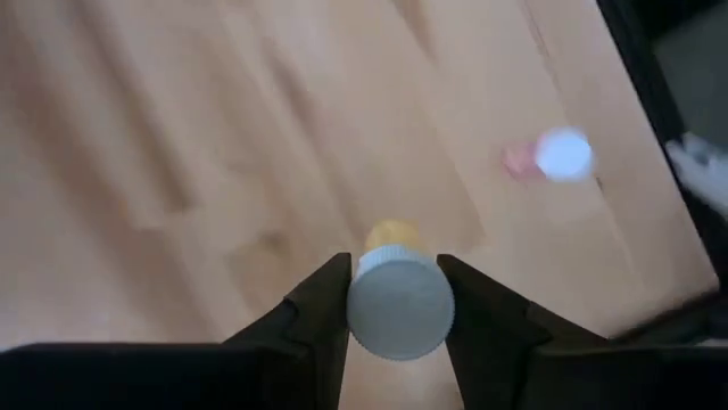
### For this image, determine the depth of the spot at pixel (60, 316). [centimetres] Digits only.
25.6

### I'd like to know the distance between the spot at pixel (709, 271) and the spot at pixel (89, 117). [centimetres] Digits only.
45.6

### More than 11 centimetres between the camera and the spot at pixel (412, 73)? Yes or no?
yes

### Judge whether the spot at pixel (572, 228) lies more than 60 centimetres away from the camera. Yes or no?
no

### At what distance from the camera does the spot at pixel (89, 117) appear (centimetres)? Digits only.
24.9

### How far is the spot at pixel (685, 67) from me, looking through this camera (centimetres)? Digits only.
25.9

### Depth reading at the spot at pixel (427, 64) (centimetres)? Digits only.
25.4

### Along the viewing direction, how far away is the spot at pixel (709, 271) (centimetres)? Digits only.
26.8

